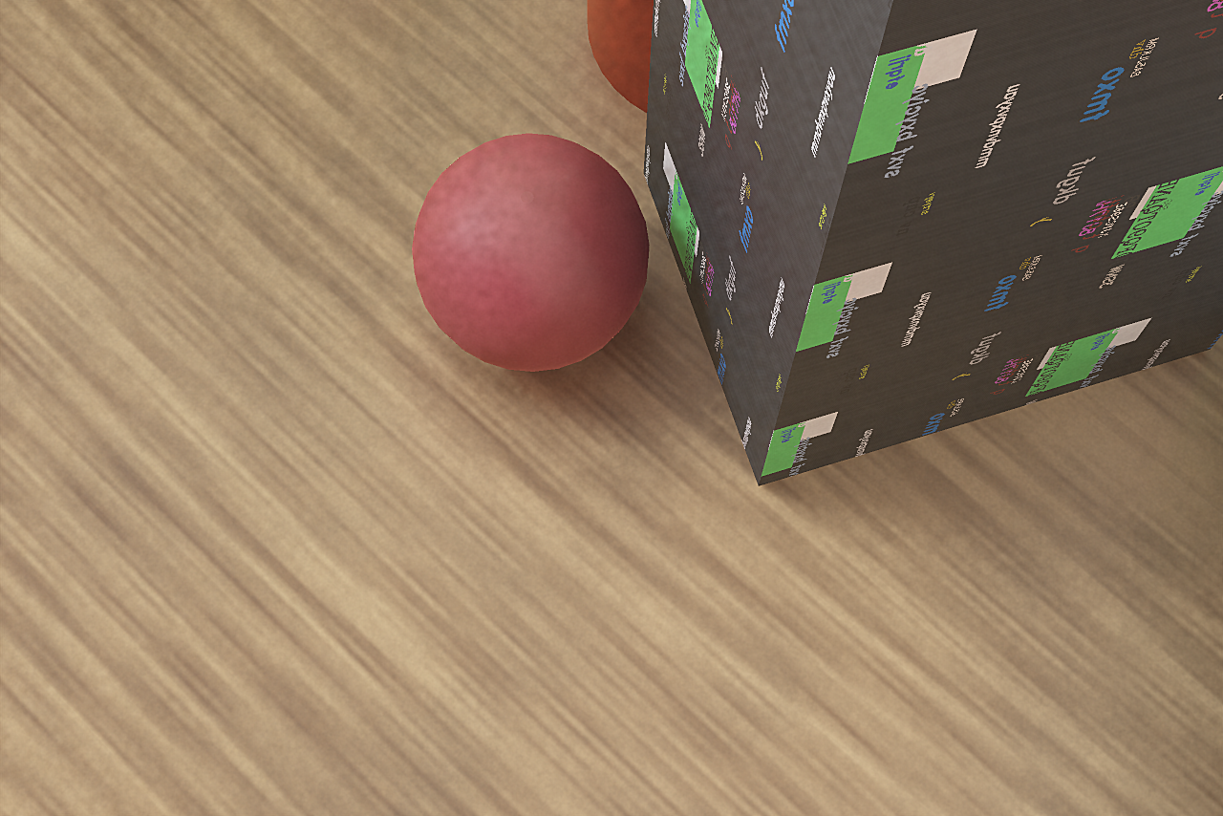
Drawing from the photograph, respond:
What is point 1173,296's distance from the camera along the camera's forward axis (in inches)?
11.09

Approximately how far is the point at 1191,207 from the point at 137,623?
7.04 inches

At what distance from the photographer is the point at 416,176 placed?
0.328m

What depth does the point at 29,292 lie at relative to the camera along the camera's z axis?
318 millimetres

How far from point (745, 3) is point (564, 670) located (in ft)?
0.397

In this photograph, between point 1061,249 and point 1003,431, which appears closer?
point 1061,249

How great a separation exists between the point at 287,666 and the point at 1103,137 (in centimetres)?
15.7

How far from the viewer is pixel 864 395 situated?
0.913 ft

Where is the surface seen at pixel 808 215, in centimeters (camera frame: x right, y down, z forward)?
(2.5, -2.4, 22.3)

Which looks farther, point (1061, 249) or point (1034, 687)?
point (1034, 687)

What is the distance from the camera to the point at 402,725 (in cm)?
29.1

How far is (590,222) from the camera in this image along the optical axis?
28.3cm

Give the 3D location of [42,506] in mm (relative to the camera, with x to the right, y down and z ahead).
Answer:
(-97, 17, 304)

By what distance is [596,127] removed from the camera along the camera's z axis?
1.089 ft

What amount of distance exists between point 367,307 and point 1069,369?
0.402ft

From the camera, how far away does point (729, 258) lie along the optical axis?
27.6 centimetres

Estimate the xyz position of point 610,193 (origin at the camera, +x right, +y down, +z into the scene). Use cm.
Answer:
(0.0, -3.5, 28.8)

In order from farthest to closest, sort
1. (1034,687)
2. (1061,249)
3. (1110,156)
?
(1034,687), (1061,249), (1110,156)

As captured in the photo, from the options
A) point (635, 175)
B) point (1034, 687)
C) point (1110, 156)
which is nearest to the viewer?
point (1110, 156)

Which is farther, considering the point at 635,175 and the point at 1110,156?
the point at 635,175

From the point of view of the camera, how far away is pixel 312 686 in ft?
0.963

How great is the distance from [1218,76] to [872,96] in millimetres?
50

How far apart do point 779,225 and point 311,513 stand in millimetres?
107
